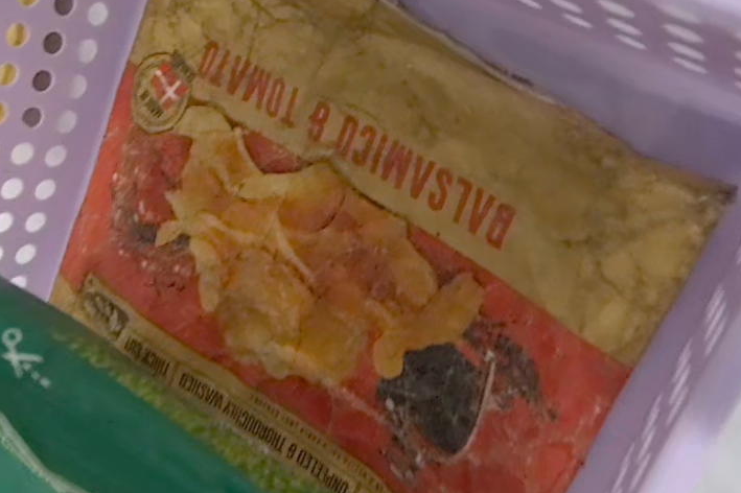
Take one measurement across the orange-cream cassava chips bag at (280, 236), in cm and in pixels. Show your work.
Real size ≈ 20.5 cm
Endpoints: (104, 138), (603, 417)
Size in pixels = √((603 - 104)² + (417 - 138)²) = 572 px
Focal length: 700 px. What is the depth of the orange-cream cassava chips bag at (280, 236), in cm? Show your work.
Distance = focal length × real size / size in pixels = 700 × 20.5 / 572 = 25.1 cm
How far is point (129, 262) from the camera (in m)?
0.275
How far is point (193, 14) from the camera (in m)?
0.265
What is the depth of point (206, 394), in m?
0.263
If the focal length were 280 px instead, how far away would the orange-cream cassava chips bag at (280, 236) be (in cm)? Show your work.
Distance = focal length × real size / size in pixels = 280 × 20.5 / 572 = 10.0 cm
